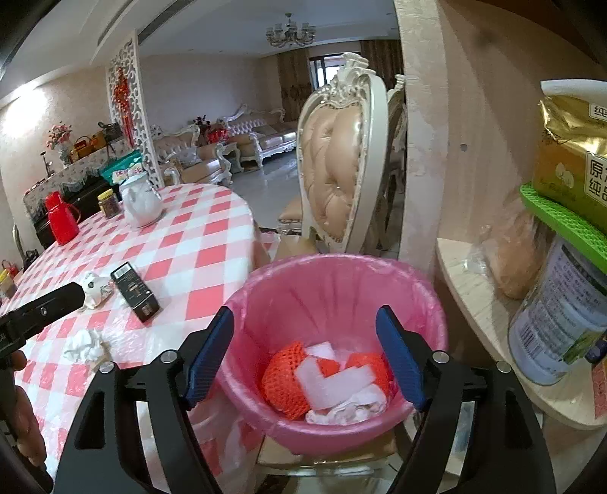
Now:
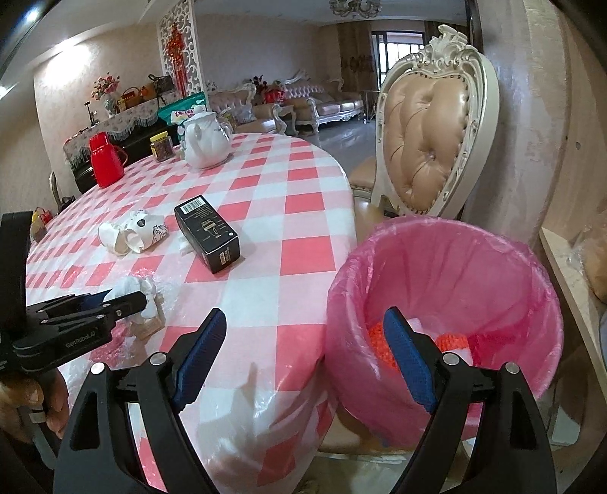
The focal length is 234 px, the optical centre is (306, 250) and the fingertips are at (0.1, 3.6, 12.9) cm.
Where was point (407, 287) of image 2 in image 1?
[308, 316]
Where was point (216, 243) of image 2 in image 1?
[138, 300]
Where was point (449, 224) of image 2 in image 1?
[329, 257]
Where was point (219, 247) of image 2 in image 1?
[140, 303]
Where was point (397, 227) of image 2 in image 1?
[273, 270]
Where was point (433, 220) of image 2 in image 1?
[312, 257]
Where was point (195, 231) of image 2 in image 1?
[124, 292]
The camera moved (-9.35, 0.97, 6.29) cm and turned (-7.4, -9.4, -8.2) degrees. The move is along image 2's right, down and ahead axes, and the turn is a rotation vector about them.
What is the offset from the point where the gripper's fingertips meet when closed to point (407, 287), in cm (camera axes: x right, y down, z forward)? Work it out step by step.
Same point in image 1: (308, 316)
Lens distortion: too large to triangulate
Estimated depth ≈ 31.6 cm
Right of the camera ≈ 14.7 cm
Down from the camera ≈ 5.4 cm
From the fingertips = (right, down, depth) - fingertips = (14.7, 5.4, 31.6) - (0.1, 3.6, 12.9) = (14.6, 1.8, 18.7) cm
Would the fingertips close on that exact spot? no
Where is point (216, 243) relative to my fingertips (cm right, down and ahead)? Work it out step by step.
Same point in image 1: (138, 300)
Lens distortion: too large to triangulate
Estimated depth ≈ 22.1 cm
Right of the camera ≈ -9.0 cm
Down from the camera ≈ -0.7 cm
From the fingertips = (right, down, depth) - fingertips = (-9.0, -0.7, 22.1) - (0.1, 3.6, 12.9) = (-9.1, -4.3, 9.2) cm
Would the fingertips close on that exact spot? no
